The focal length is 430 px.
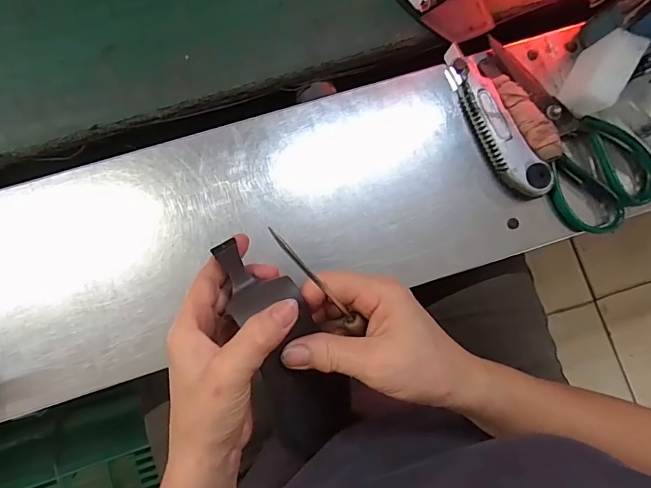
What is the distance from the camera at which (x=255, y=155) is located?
39.4 cm

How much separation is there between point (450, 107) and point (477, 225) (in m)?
0.117

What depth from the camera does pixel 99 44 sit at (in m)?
0.422

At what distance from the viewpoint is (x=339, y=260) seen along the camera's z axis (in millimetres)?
386

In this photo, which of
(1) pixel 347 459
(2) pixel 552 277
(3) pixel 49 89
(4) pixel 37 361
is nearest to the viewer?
(1) pixel 347 459

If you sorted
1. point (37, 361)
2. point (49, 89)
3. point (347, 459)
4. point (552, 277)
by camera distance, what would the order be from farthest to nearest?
point (552, 277) → point (49, 89) → point (37, 361) → point (347, 459)

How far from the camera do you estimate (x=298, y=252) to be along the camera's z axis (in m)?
0.384

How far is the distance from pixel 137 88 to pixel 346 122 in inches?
8.35

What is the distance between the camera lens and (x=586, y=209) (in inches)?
16.61

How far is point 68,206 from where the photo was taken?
375 millimetres

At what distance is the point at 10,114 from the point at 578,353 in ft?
4.569

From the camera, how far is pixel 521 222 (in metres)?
0.414

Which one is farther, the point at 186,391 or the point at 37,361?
the point at 37,361

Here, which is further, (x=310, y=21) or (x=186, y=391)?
(x=310, y=21)

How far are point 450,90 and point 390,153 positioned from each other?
0.090 meters

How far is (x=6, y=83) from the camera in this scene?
40.1 centimetres

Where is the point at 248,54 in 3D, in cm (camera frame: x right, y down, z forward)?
(-7.9, -19.5, 42.8)

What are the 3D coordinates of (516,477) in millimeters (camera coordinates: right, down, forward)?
(99, 121, 230)

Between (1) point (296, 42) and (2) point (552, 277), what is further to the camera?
(2) point (552, 277)

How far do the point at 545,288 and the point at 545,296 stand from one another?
27mm

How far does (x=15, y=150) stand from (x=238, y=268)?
275 mm

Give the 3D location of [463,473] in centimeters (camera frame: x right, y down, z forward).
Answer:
(7.5, 12.6, 24.3)

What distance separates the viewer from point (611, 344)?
4.114 feet
